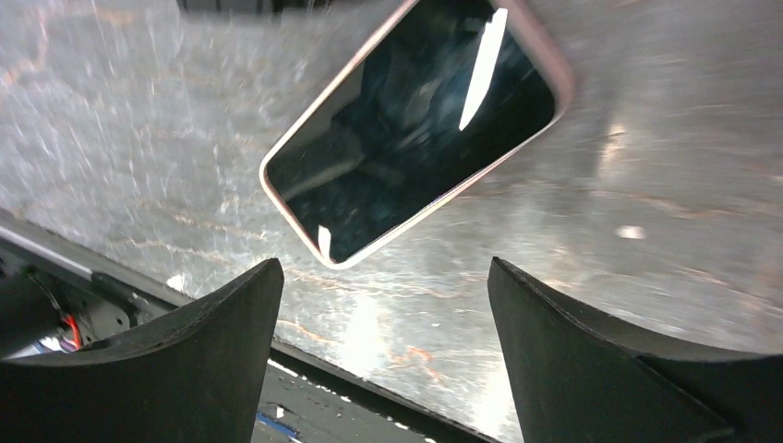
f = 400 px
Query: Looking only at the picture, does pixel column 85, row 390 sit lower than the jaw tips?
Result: yes
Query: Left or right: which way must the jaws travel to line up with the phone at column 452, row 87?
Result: right
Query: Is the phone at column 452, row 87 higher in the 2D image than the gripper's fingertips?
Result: yes
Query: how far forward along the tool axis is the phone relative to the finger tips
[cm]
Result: 7.3cm
